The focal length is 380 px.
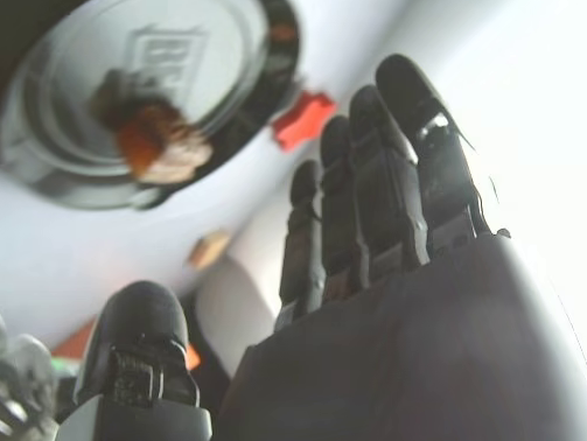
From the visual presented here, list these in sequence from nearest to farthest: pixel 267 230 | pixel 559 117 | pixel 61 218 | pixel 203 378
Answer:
pixel 61 218, pixel 559 117, pixel 267 230, pixel 203 378

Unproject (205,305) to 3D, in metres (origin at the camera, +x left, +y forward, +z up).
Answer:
(0.122, 0.535, -0.119)

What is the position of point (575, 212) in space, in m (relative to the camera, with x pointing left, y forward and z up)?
(-0.237, 0.304, 0.007)

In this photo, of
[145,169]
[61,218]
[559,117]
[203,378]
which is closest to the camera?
[145,169]

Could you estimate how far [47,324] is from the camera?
1.131 feet

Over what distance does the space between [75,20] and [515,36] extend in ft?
0.92

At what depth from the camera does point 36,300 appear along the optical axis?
297mm

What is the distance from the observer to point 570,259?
31.9 cm

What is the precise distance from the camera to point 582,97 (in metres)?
0.27

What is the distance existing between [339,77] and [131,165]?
0.18 m

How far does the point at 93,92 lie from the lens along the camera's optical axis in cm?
17.3

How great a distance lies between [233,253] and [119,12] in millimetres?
359

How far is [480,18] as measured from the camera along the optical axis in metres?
0.27

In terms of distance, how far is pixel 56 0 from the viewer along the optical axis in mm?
130

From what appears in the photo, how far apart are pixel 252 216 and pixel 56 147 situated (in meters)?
0.27

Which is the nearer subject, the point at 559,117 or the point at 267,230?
the point at 559,117

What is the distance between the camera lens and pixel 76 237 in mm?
262

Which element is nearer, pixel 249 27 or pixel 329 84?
pixel 249 27

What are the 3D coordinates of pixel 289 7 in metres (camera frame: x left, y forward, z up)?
(0.001, 0.174, 0.096)

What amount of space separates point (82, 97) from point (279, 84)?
106 mm

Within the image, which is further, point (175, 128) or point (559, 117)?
point (559, 117)

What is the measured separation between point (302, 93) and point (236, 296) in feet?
1.01

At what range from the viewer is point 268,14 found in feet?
0.61
